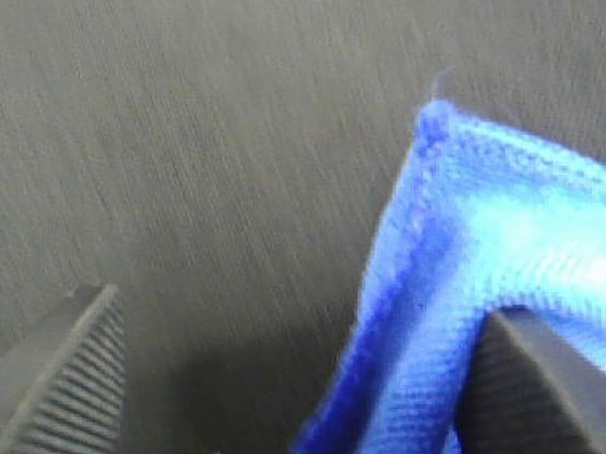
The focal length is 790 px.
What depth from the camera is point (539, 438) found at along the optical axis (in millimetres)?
92

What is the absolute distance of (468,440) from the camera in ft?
0.39

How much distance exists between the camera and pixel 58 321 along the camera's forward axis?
10.3 centimetres

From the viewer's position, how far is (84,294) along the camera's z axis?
11.4 cm

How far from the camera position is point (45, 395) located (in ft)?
0.29

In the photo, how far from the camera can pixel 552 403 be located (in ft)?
0.29

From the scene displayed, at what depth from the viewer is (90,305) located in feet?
0.35

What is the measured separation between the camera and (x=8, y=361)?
3.68 inches

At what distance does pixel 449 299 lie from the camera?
0.12m
